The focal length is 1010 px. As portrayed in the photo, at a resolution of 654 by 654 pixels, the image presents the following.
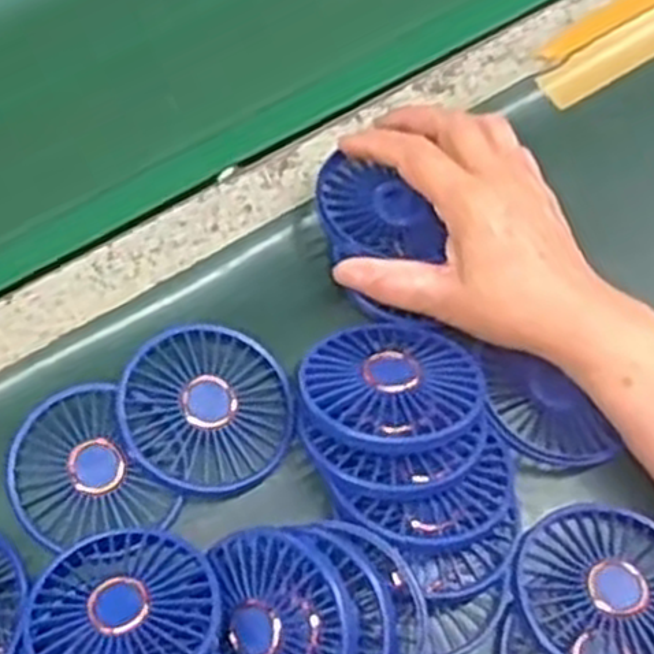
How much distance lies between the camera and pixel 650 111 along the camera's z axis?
0.60 metres

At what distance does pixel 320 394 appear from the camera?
485mm

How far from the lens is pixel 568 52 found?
1.993 ft

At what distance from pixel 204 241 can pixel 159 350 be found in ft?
0.25

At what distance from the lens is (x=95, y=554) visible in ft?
1.49

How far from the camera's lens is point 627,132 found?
599 mm

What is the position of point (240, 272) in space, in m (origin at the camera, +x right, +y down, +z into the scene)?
(-0.047, -0.028, 0.539)

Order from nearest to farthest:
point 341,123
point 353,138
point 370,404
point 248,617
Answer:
point 248,617 → point 370,404 → point 353,138 → point 341,123

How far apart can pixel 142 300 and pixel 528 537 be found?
22.8cm

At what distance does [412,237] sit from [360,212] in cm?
3.0

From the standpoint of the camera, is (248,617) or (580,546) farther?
(580,546)

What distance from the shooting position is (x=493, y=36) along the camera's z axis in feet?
2.01

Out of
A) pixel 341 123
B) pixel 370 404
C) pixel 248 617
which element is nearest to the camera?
pixel 248 617

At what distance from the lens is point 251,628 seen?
43.4cm

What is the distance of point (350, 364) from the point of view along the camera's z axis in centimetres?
49.9

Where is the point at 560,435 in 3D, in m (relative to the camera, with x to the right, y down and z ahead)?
(0.116, 0.056, 0.521)

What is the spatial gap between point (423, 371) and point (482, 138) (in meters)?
0.12

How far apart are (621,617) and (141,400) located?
247 millimetres

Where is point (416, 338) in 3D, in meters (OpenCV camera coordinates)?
(0.044, 0.007, 0.522)

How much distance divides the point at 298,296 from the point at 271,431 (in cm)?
7.9

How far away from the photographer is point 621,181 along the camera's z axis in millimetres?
593

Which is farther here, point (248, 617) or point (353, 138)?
point (353, 138)

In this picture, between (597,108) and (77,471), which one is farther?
(597,108)
